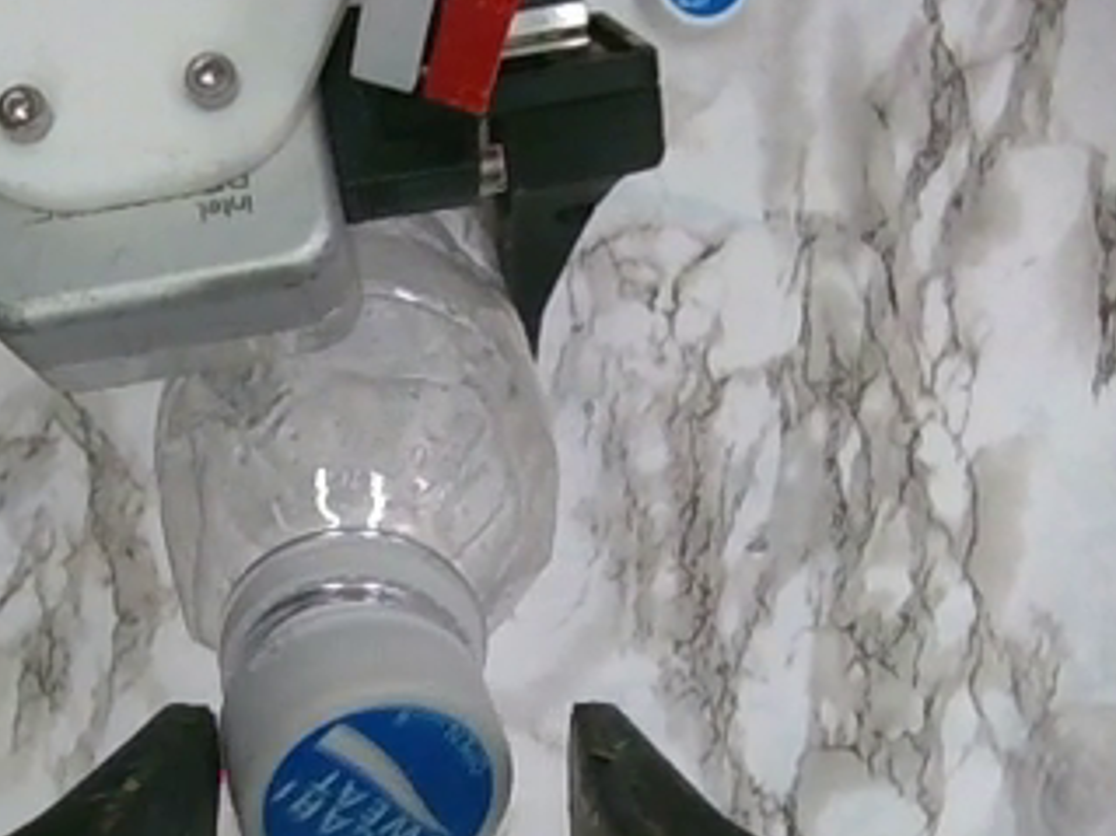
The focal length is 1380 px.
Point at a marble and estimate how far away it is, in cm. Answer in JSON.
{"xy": [981, 372], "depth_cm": 42.4}
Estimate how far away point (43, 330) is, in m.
0.146
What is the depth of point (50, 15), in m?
0.145
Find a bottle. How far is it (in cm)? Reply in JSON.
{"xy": [358, 491], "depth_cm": 16.8}
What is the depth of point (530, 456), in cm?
18.9
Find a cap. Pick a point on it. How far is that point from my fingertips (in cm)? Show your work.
Where the fingertips would meet: pixel (393, 735), depth ≈ 14.9 cm
Cap: pixel (365, 753), depth ≈ 14.2 cm
Ahead = object depth - fingertip depth = 14.2 - 14.9 = -0.7 cm
Right of the fingertips ≈ -0.3 cm
Down from the fingertips ≈ 0.1 cm
Straight-line distance = sqrt(ahead^2 + right^2 + down^2) = sqrt((-0.7)^2 + (-0.3)^2 + 0.1^2) = 0.8 cm
